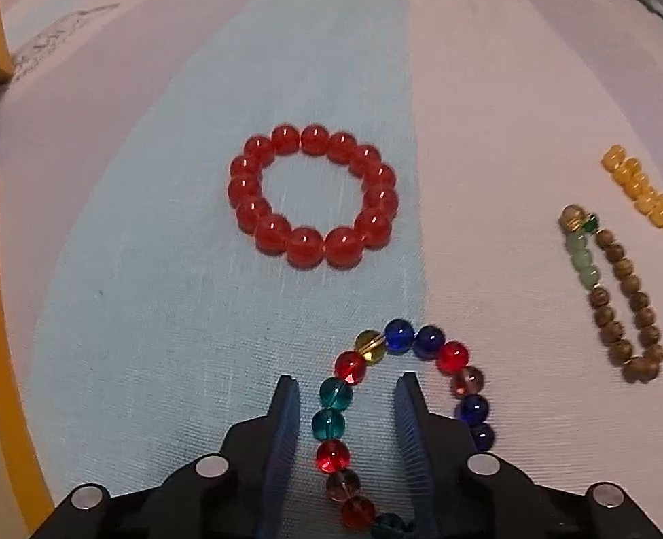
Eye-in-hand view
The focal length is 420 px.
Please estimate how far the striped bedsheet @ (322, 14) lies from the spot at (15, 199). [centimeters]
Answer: Estimated: 25.9 cm.
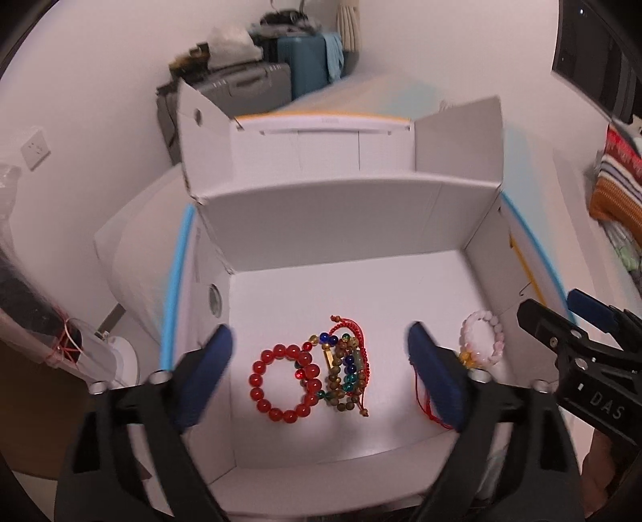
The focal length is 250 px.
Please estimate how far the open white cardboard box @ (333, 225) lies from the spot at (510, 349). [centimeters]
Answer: Estimated: 26.5 cm.
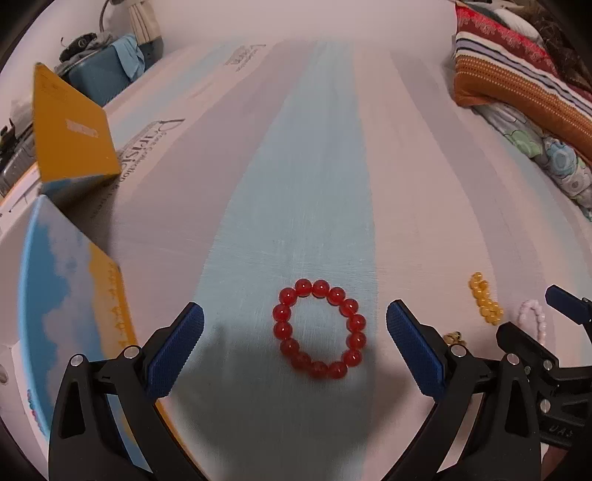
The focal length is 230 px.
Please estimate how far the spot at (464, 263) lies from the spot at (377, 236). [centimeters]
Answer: Estimated: 10.2 cm.
